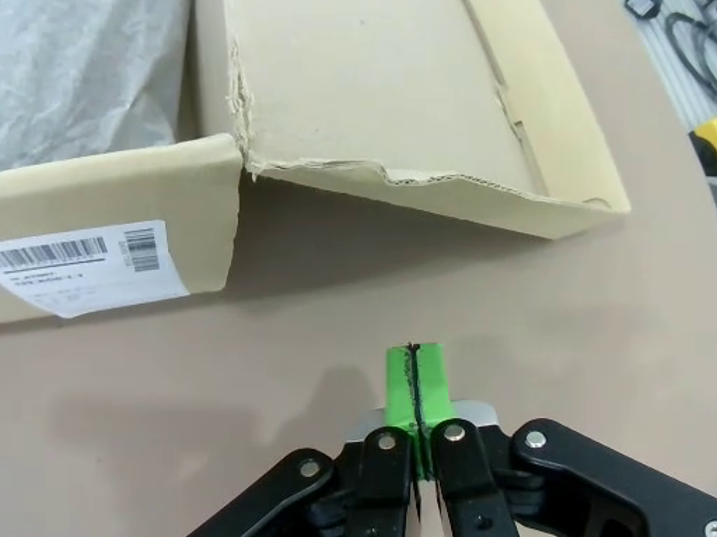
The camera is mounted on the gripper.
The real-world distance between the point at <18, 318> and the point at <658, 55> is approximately 782 millimetres.
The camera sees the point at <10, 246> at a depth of 101 millimetres.
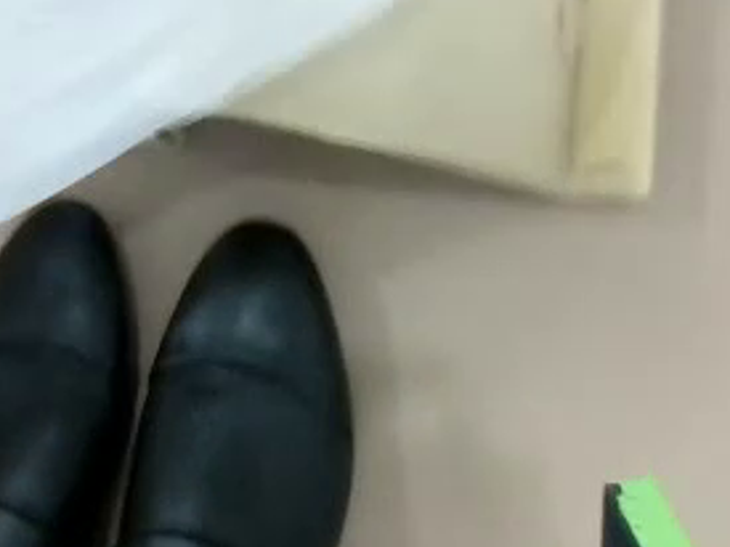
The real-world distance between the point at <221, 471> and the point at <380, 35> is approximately 179 millimetres.
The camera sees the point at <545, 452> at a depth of 421 millimetres.
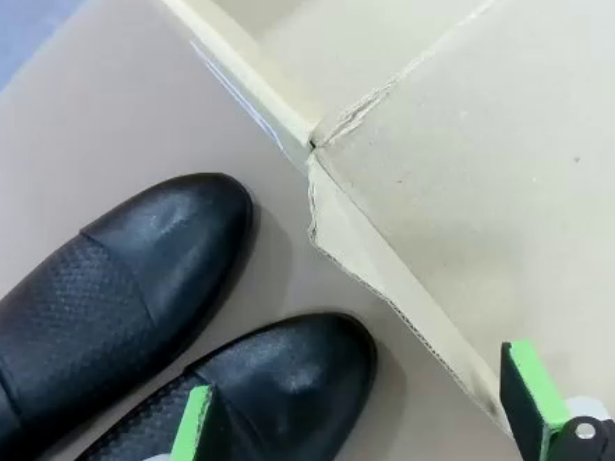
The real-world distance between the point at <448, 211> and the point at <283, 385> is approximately 113 millimetres.
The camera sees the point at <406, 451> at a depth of 235 millimetres.
